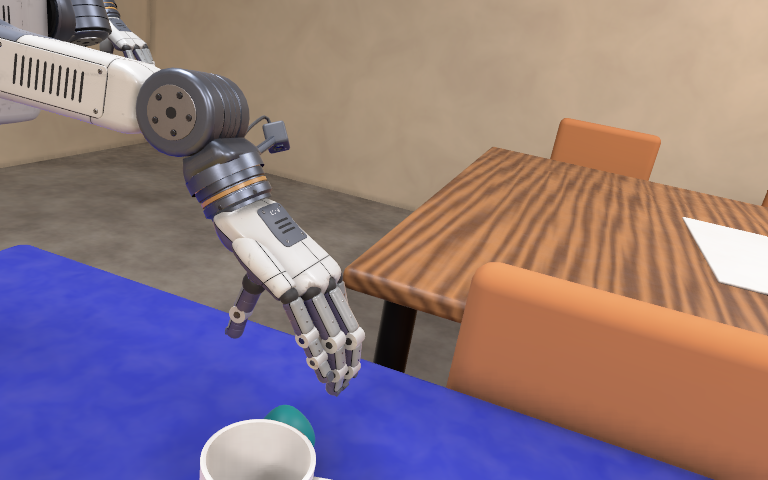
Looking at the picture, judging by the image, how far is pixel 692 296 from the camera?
1.202m

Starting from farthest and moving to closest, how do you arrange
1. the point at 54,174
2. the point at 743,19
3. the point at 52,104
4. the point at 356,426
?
the point at 54,174, the point at 743,19, the point at 356,426, the point at 52,104

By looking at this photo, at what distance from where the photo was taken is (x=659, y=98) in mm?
3277

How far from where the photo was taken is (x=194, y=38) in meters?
4.166

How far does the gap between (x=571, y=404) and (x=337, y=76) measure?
137.18 inches

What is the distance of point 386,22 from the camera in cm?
367.2

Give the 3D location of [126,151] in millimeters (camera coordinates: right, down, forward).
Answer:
(-1901, -653, 4206)

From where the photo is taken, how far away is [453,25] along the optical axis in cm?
354.0

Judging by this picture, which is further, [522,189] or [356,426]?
[522,189]

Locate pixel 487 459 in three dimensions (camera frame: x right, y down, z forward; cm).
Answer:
(11.4, 24.2, 62.7)

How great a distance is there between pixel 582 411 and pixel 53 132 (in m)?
3.953

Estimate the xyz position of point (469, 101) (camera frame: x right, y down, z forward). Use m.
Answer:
(0.546, -0.884, 3.638)

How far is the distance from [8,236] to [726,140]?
12.285 feet

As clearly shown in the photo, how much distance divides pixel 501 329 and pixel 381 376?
0.548 feet

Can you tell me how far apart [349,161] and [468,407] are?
342.6cm

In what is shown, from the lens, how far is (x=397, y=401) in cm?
69.8

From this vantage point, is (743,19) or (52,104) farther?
(743,19)

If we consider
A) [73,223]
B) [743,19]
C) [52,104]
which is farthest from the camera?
[743,19]

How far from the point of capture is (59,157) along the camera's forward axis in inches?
149.85

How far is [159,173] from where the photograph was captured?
12.598 ft

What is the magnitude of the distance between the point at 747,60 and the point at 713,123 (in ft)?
1.173

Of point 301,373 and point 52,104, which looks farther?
point 301,373

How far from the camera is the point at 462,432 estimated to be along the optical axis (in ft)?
2.176
